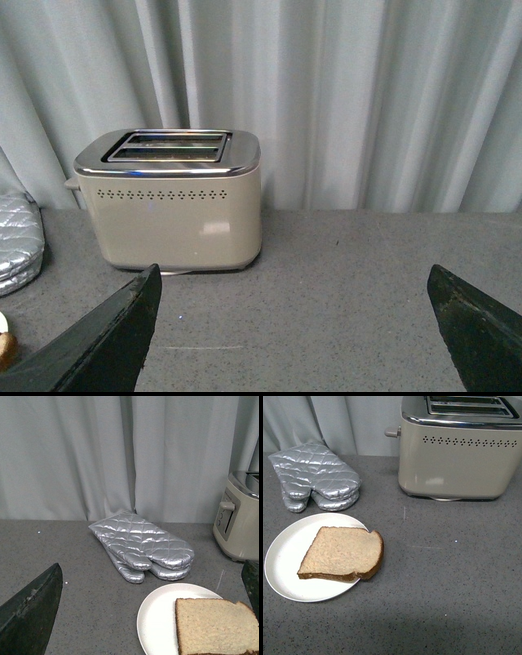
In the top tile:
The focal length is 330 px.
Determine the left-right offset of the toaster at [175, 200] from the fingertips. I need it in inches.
4.7 in to the left, approximately.

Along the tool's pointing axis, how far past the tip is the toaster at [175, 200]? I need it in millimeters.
Still 287 mm.

